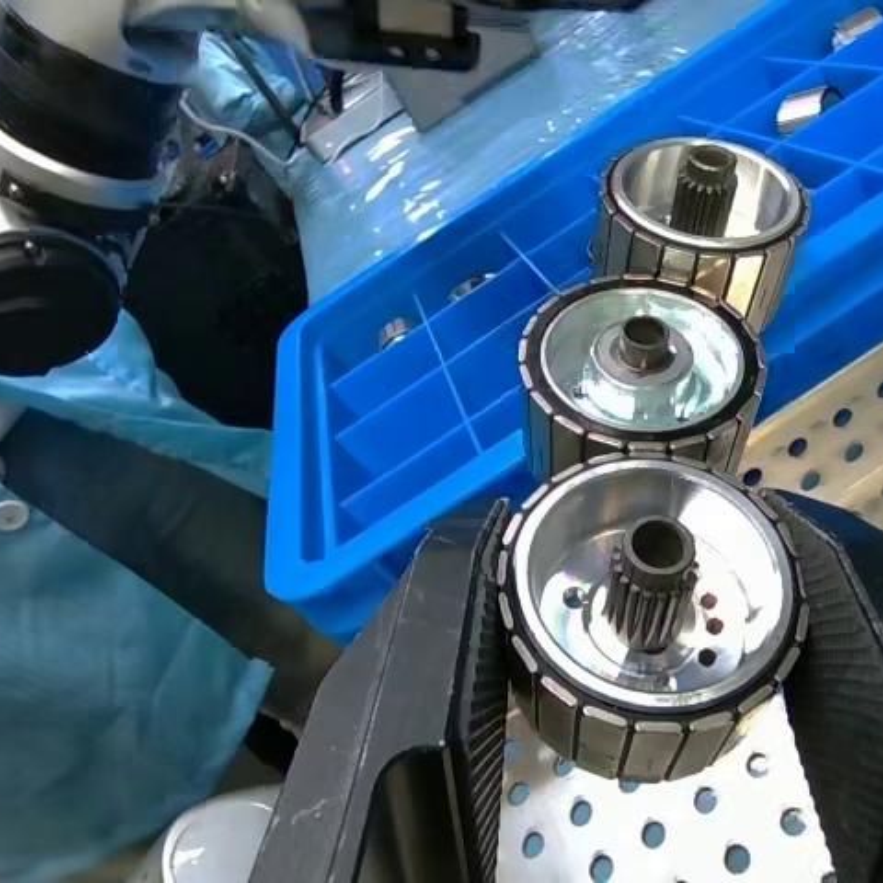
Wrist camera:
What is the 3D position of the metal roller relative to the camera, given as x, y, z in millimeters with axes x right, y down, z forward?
(10, 20, 81)

